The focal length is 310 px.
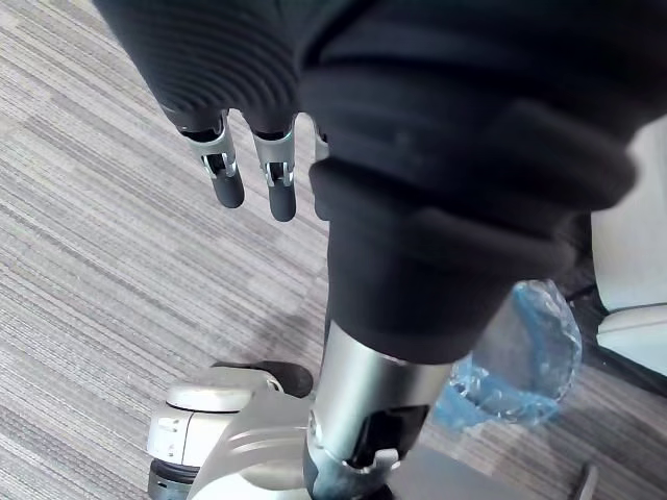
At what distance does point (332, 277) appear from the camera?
0.06m

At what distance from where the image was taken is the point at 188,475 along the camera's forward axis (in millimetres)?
266

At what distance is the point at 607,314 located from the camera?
0.66 m

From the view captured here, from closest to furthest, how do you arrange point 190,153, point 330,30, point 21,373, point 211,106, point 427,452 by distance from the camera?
point 330,30 < point 211,106 < point 427,452 < point 21,373 < point 190,153

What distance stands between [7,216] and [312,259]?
518 millimetres

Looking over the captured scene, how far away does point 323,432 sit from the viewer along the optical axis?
8.2 cm

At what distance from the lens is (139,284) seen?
54.8 centimetres

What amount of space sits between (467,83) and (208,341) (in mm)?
596

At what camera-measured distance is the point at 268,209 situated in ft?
2.09

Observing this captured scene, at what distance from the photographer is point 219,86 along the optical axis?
2.83 inches

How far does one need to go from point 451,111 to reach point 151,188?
2.209ft

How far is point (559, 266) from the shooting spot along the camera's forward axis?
0.175 ft

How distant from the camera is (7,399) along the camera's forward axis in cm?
46.6

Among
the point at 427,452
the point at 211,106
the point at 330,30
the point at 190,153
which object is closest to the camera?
the point at 330,30

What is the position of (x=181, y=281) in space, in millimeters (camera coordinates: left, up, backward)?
(288, -40, -566)

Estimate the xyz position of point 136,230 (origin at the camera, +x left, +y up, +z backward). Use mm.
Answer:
(371, 52, -567)

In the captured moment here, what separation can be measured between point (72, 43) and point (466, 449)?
1124 millimetres

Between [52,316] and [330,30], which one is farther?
[52,316]

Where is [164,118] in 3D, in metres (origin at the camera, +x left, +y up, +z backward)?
(0.355, 0.281, -0.628)

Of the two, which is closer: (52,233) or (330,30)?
(330,30)

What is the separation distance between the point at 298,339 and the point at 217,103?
550 mm

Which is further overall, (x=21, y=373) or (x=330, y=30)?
(x=21, y=373)

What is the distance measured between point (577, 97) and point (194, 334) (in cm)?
60.6
